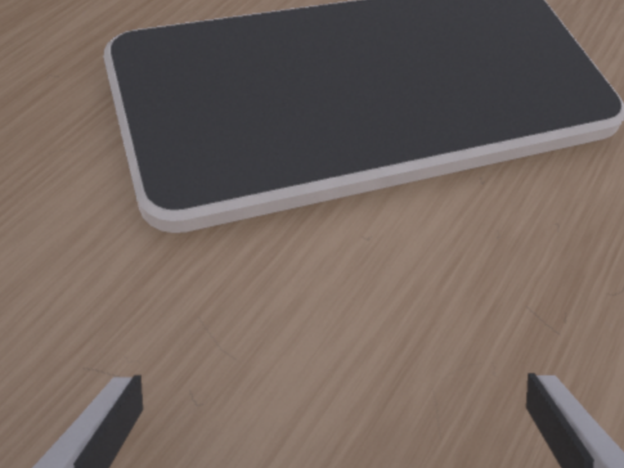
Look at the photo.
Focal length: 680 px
Distance of the spot at <305, 305> from camera < 0.4 m?

yes

What is the distance between the camera and the phone @ <346, 99> in m? Roughly is fine. Number only.

0.18

Let me check the distance from the spot at <355, 62> to the spot at <546, 9>. Answer in m. Roughly is fine. Number only.

0.07

How far back from the lens is the spot at <232, 428> in m? Roughly is fine. Number only.

0.14

So how far away from us is the spot at <301, 360> in this picture in m? Roughly is fine. Number only.

0.15

